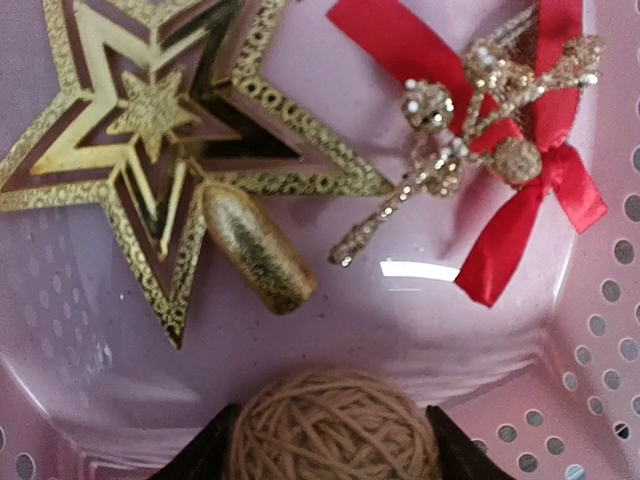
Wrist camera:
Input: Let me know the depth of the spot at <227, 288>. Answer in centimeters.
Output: Approx. 7.1 centimeters.
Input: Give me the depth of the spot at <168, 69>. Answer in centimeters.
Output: Approx. 4.8 centimeters.
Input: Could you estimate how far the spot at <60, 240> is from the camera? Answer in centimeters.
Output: Approx. 5.5 centimeters.
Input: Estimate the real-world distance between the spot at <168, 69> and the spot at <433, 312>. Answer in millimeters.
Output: Approx. 86 millimeters.
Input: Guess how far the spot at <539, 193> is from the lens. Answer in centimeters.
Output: Approx. 6.6 centimeters.
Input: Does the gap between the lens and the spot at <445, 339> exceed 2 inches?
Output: Yep.
